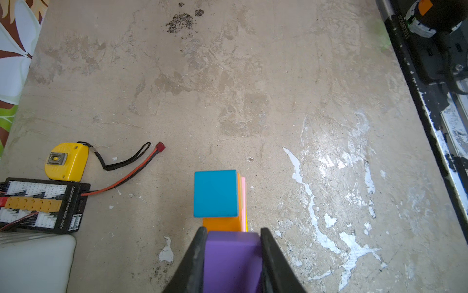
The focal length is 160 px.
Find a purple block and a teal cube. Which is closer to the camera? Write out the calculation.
Purple block: pixel (233, 249), depth ≈ 8.5 cm
Teal cube: pixel (217, 184), depth ≈ 11.3 cm
Depths: 8.5 < 11.3
Closer: purple block
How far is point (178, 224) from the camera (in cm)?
23.7
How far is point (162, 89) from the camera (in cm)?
29.9
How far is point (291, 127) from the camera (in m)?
0.256
